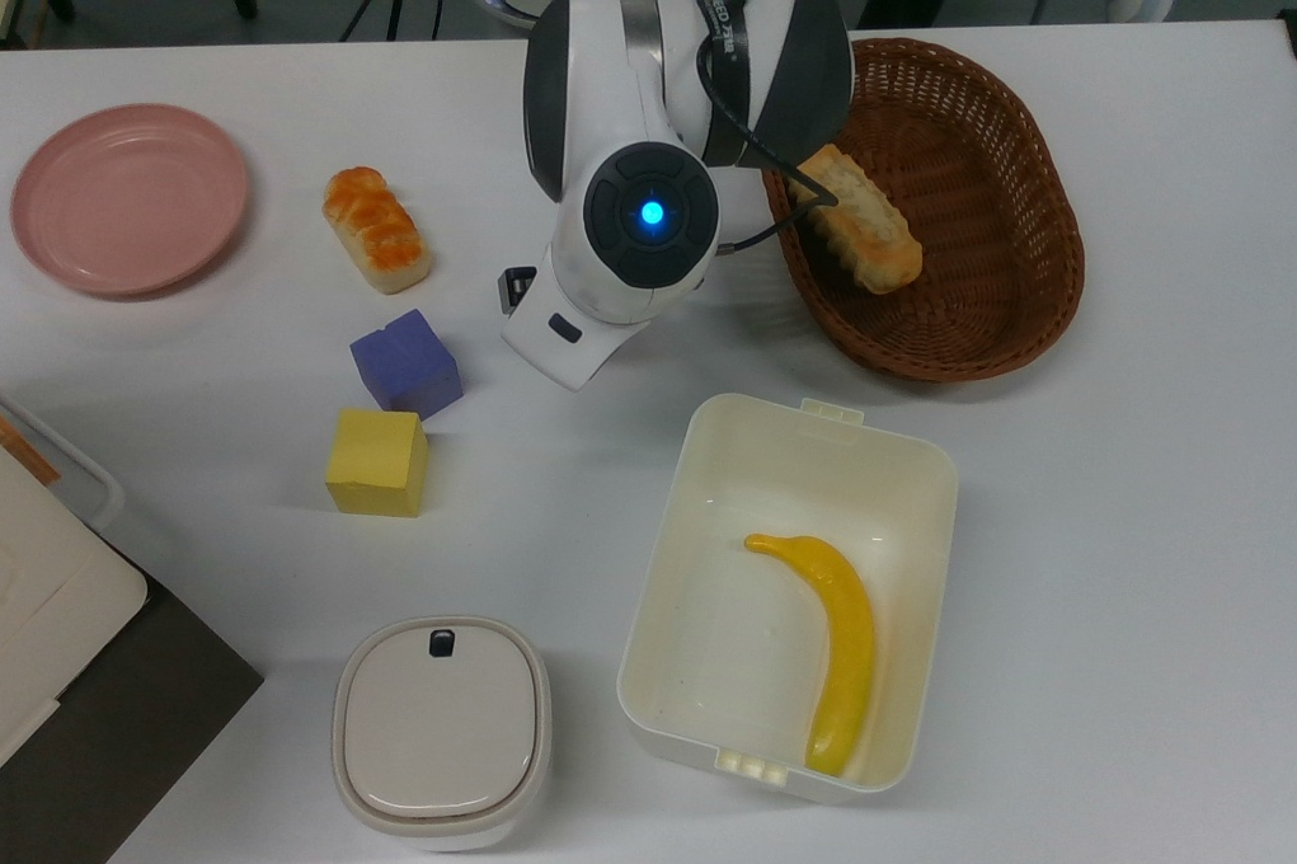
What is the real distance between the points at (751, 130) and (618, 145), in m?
0.094
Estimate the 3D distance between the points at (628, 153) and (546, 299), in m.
0.161
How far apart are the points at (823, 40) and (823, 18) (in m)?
0.012
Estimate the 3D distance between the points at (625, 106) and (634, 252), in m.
0.075
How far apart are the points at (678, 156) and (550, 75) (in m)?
0.091
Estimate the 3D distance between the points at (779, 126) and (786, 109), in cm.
1.0
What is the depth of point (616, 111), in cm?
57.2
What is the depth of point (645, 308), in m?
0.618
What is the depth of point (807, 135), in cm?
61.9
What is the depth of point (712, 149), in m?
0.626
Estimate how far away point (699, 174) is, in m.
0.565
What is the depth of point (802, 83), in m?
0.600
